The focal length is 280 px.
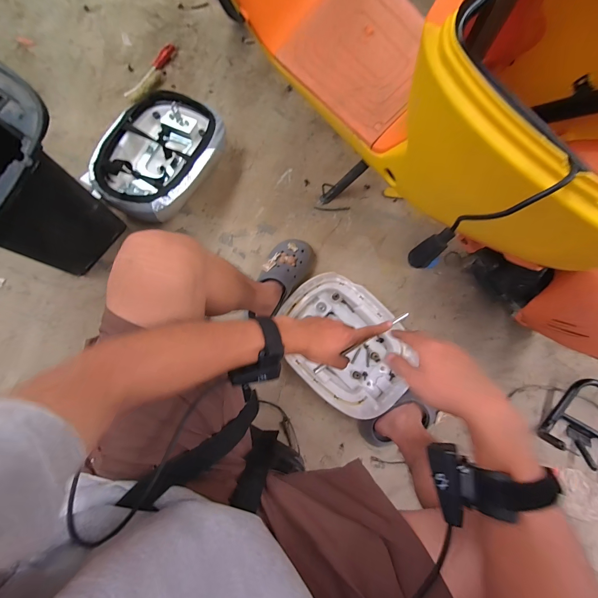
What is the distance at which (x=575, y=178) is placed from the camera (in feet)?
0.800

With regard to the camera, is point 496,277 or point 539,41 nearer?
point 539,41

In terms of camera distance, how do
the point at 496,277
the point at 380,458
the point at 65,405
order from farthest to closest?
the point at 380,458 > the point at 496,277 > the point at 65,405

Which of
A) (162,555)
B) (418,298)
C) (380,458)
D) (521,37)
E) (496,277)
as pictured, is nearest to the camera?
(162,555)

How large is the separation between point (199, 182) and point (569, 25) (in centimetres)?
79.0

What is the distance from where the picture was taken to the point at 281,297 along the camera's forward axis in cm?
70.5

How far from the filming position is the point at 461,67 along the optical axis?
27.3 cm

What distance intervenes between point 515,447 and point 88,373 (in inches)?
14.47

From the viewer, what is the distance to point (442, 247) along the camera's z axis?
0.376m

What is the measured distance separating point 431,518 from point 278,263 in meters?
0.558

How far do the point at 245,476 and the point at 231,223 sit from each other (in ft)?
2.079

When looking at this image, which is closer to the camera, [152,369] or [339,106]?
[152,369]

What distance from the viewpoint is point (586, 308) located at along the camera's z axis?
0.438 m

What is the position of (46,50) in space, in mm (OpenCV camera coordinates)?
(-774, -762, 871)

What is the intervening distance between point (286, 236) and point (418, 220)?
37.7 centimetres

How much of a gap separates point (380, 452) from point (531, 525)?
20.11 inches

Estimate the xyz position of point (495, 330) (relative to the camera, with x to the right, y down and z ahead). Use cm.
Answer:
(51.7, 8.3, 74.9)

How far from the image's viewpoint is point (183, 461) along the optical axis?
1.242 ft

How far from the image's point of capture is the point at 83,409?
216 millimetres

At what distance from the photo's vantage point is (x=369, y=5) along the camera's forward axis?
0.593 meters

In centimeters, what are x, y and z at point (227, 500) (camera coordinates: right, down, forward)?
(-9.1, 25.5, 36.0)

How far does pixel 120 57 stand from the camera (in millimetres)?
885

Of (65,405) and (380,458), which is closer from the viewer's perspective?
(65,405)
